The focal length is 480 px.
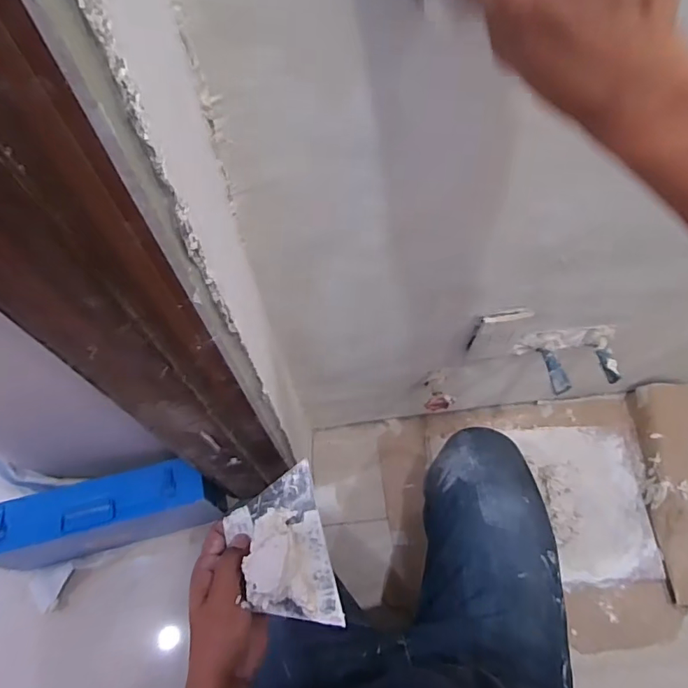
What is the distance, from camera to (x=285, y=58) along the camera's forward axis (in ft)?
1.050

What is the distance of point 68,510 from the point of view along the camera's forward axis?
784 millimetres

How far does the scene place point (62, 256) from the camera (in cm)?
25.6

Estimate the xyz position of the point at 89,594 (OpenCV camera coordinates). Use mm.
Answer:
(-478, 472, 903)

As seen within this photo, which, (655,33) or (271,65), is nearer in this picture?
(655,33)

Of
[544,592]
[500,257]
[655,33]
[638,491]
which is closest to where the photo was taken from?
[655,33]

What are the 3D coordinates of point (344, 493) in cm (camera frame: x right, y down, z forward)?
(0.1, 31.1, 99.4)

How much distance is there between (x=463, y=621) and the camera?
0.604 meters

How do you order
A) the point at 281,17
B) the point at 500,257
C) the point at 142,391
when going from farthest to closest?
the point at 500,257 → the point at 142,391 → the point at 281,17

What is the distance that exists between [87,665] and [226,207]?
92.9 centimetres

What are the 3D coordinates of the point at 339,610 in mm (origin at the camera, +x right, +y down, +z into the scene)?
(-4, 232, 419)

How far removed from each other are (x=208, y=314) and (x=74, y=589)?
0.834 metres

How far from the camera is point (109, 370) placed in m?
0.382

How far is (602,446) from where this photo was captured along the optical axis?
3.219 feet

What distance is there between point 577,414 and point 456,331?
0.492m

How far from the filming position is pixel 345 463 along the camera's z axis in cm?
104.4

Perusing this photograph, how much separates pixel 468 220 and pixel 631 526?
0.754 metres

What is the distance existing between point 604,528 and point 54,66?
105.0 cm

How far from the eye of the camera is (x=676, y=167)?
255 mm

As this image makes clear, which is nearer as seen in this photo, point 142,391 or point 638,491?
point 142,391

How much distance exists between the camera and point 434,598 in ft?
2.141

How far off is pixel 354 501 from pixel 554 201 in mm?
710

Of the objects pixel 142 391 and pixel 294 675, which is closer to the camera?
pixel 142 391
